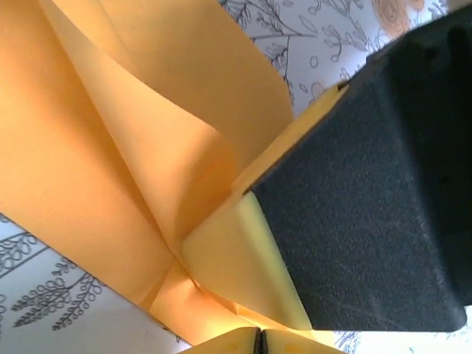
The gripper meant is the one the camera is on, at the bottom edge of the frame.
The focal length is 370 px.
- How far does the arm still need to advance before the fingertips are even with the large orange rose at (388, 3)? Tell me briefly.
- 6.8 in.
- How far laterally do the gripper fingers have to travel to be aligned with the large orange rose at (388, 3)? Tell me briefly.
- Maybe 2.9 in right.
- Vertically, in the gripper's view, how far is the large orange rose at (388, 3) from the jaws' center line? Answer in a sentence.
- The large orange rose at (388, 3) is 3.5 in up.
